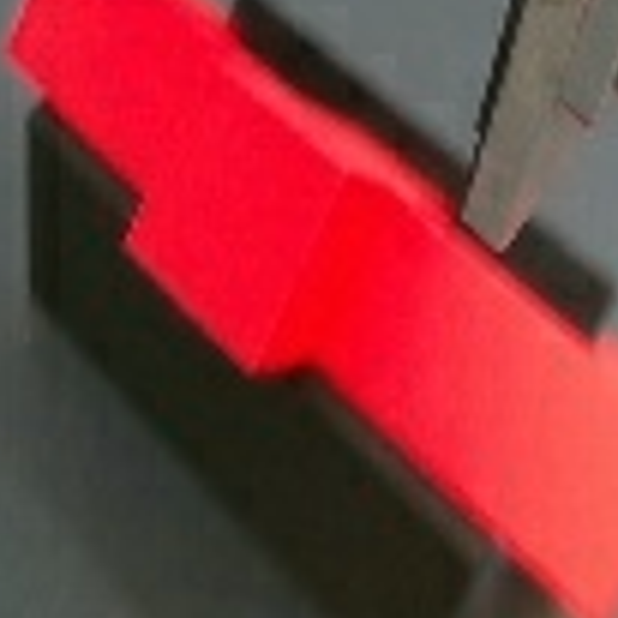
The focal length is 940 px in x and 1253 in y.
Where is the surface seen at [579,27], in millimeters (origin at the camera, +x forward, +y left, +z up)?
(112, -32, 25)

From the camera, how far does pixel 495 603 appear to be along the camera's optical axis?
0.757 feet

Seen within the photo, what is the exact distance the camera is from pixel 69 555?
21.2 centimetres

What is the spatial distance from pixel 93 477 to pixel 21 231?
0.062 meters

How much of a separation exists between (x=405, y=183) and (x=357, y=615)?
7.0 cm

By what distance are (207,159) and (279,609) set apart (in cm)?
9.0

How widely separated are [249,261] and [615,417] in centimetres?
6.8

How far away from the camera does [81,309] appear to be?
229mm

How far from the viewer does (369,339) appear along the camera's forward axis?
0.186 m

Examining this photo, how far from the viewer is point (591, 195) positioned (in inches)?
12.21

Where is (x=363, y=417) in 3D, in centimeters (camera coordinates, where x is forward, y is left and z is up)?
(18.7, -1.0, -1.5)

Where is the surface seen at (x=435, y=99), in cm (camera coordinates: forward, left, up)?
(31.9, -4.2, 5.4)

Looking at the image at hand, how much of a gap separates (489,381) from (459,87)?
161 millimetres

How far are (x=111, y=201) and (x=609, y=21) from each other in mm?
120

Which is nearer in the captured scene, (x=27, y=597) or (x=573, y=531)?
(x=573, y=531)

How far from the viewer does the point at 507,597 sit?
23.2 centimetres

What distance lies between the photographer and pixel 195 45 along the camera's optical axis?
0.648ft

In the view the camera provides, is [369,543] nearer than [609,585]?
No

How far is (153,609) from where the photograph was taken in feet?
0.692

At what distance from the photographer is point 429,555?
185mm
